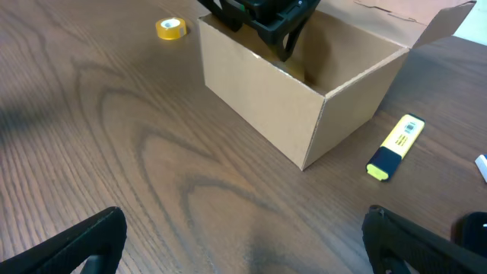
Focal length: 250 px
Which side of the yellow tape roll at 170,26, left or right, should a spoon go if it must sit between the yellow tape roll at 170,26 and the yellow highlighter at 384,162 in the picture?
right
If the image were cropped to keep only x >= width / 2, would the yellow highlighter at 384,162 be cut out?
no
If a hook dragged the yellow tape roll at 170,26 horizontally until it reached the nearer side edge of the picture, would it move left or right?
left
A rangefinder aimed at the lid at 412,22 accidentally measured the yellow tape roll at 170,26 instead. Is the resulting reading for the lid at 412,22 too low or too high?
too high
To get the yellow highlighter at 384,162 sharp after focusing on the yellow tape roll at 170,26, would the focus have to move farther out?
no
